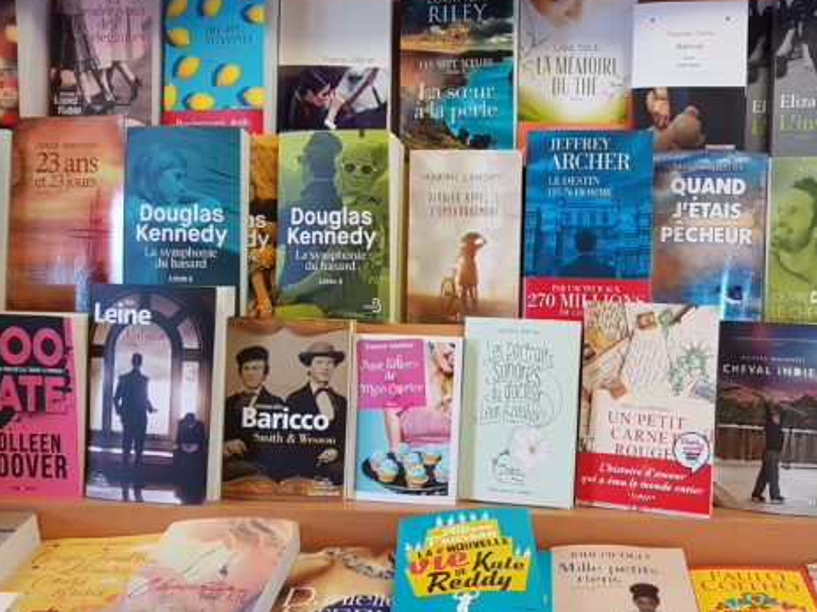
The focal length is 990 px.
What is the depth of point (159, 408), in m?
1.08
